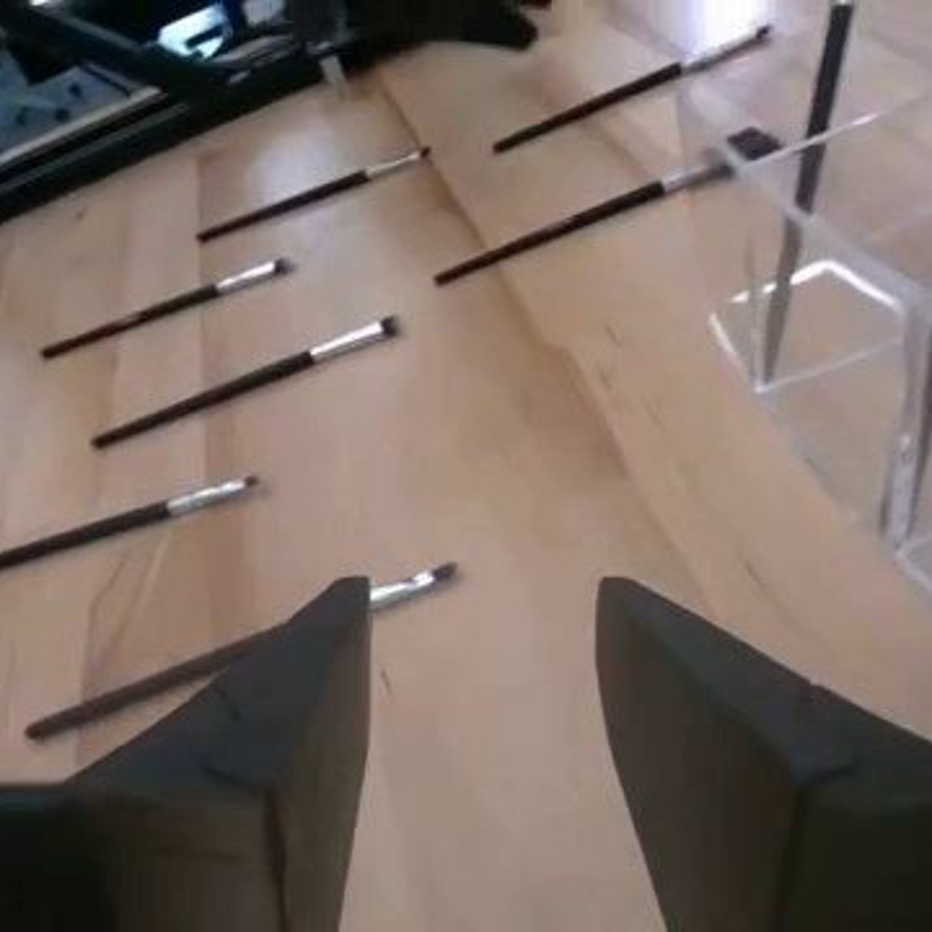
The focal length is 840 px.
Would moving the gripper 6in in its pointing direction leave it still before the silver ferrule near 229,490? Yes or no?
Yes.

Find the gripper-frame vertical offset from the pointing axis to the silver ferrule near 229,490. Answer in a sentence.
It's 2.4in down in the gripper's frame.

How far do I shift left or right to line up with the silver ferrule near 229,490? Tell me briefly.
3.0in to the left, approximately.

